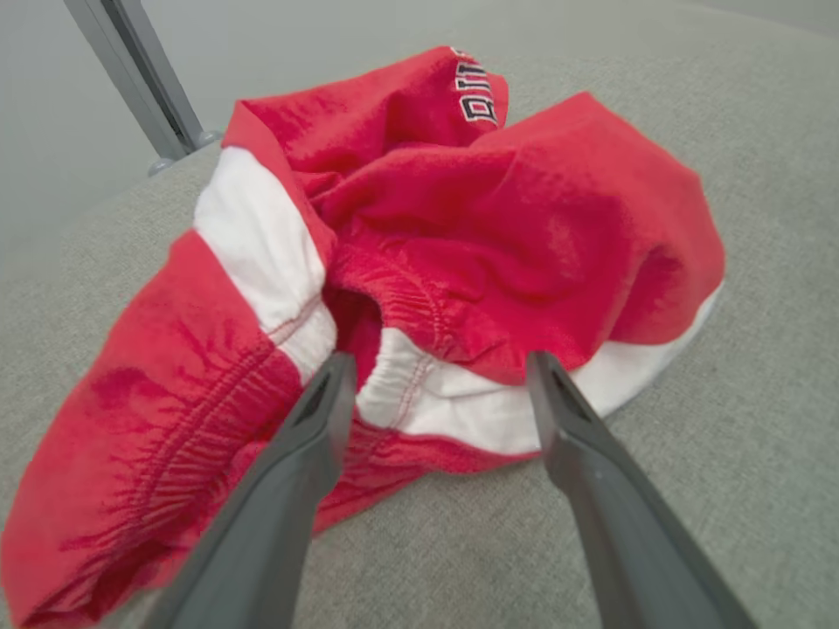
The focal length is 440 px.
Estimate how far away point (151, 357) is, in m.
0.104
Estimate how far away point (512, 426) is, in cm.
12.7
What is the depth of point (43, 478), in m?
0.099
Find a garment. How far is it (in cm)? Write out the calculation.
Pixel: (434, 217)
Opposite edges: (66, 401), (684, 165)
Size in the image = sqrt((684 - 66)**2 + (401 - 165)**2) = 662 px
Physical size ~ 17.2 cm
Distance = focal length * physical size / size in the image = 440 * 17.2 / 662 = 11.4 cm
